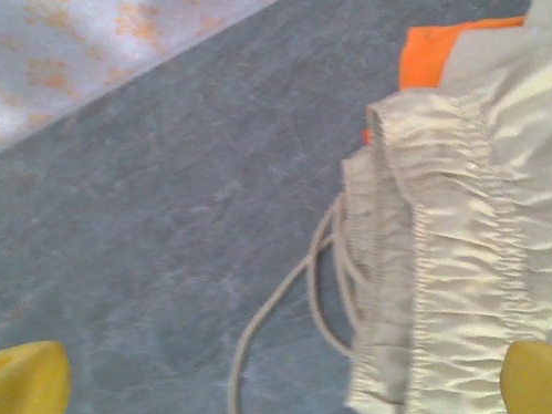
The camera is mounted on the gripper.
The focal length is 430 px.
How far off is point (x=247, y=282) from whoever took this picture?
about 13.2 inches
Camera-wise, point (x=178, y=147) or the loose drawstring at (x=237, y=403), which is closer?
the loose drawstring at (x=237, y=403)
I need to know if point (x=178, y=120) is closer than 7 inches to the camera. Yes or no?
no
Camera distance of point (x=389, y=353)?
about 7.0 inches
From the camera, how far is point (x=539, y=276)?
about 6.2 inches
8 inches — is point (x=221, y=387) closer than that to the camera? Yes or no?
no
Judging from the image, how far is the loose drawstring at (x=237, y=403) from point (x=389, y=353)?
about 6.2 inches
